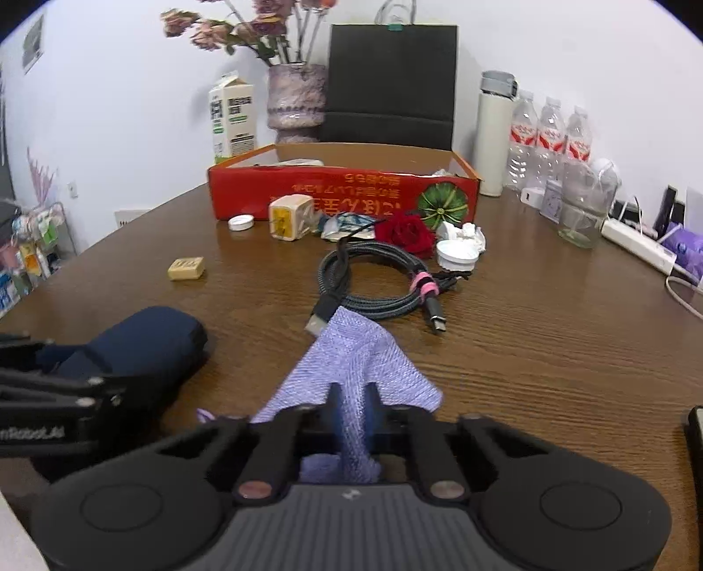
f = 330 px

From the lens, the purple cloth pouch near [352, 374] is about 15.4 centimetres away.
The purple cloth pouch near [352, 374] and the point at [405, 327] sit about 8.1 centimetres from each other.
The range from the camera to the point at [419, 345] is 20.9 centimetres.
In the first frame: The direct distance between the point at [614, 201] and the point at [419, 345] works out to 66.6 centimetres.
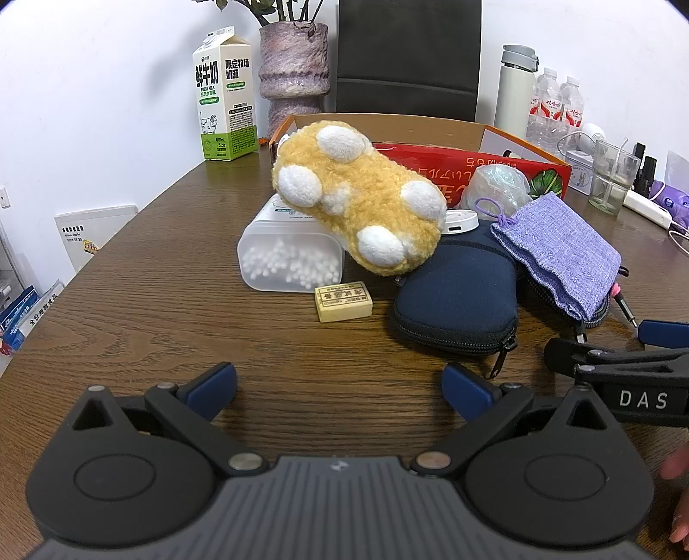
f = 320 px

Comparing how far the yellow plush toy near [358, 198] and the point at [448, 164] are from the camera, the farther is the point at [448, 164].
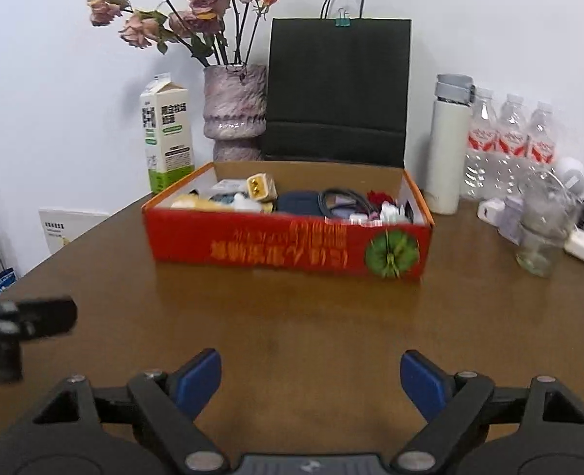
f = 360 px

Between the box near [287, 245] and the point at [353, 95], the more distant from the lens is the point at [353, 95].
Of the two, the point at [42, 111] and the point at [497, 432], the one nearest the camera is the point at [497, 432].
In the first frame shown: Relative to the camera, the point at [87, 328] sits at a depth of 21.4 centimetres.
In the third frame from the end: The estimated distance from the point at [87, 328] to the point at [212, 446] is 24.5 centimetres.
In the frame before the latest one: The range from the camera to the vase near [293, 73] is 45.3 centimetres.
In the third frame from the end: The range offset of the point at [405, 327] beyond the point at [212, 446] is 15.5 centimetres.
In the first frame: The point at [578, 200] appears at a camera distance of 34.2 centimetres.
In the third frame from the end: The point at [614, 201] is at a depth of 51.1 centimetres.
